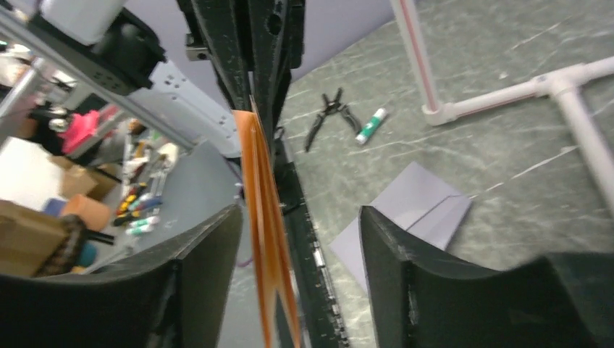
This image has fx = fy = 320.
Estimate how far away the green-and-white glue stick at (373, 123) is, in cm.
64.7
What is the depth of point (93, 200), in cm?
228.6
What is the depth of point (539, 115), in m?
0.504
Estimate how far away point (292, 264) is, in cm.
58.8
